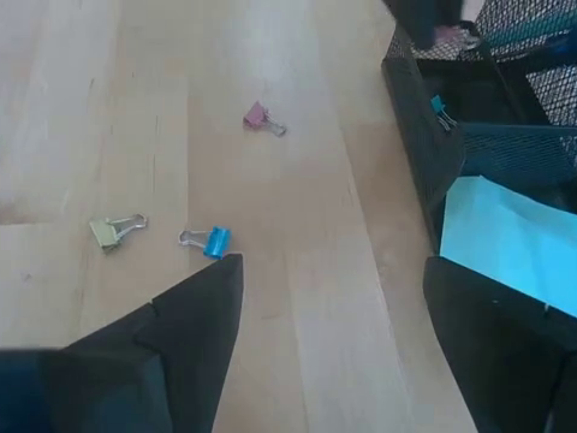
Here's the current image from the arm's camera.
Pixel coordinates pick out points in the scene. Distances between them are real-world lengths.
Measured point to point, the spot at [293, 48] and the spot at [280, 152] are 10 centimeters apart.
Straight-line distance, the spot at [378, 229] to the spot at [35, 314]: 17 centimeters.
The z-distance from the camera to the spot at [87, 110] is 23 centimeters.
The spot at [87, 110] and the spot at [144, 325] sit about 21 centimeters from each other.
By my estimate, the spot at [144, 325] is 7 centimeters from the camera.
